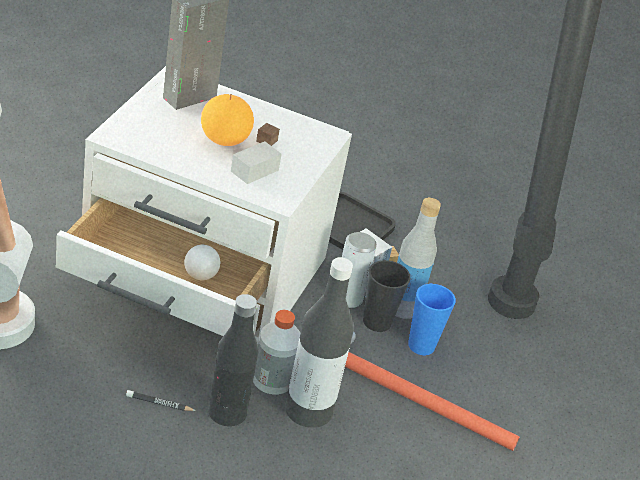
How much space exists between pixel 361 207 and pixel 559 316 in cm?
42.9

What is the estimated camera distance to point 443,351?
6.730 ft

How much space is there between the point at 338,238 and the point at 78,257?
1.800ft

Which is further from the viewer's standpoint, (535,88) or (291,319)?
(535,88)

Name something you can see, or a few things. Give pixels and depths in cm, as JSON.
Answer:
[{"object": "pencil", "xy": [158, 401], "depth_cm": 185.0}]

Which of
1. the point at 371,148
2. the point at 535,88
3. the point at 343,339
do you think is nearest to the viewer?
the point at 343,339

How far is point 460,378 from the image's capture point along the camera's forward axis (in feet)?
6.58

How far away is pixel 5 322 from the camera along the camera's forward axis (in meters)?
1.89

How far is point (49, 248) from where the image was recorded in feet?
6.86

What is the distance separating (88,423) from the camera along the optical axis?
1.80 m

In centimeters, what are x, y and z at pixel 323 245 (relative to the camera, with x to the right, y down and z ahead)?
(0.6, 1.0, 213.6)

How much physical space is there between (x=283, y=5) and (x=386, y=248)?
1.01m

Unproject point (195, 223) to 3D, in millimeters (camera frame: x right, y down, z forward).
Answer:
(-193, -26, 1882)

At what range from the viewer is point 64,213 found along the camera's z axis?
2.17 meters

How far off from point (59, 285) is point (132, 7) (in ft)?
3.18

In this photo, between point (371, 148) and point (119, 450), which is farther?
point (371, 148)

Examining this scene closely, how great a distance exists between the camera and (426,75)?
2756mm

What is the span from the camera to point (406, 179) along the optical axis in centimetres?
242.5
